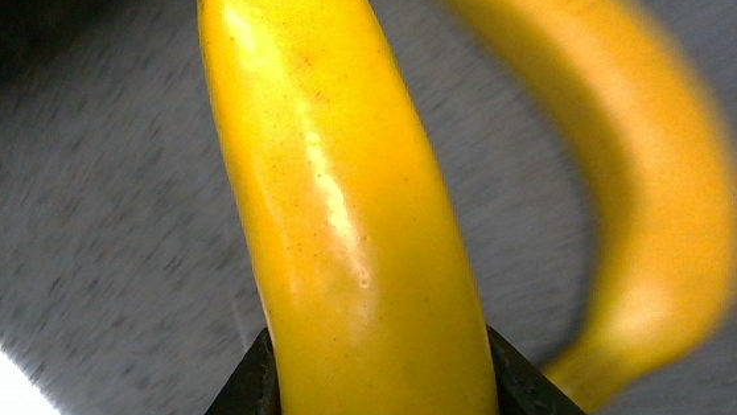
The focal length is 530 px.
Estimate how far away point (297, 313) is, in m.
0.078
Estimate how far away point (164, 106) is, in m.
0.183
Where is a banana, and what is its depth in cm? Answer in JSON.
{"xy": [362, 274], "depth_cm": 7.5}
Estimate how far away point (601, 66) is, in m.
0.172
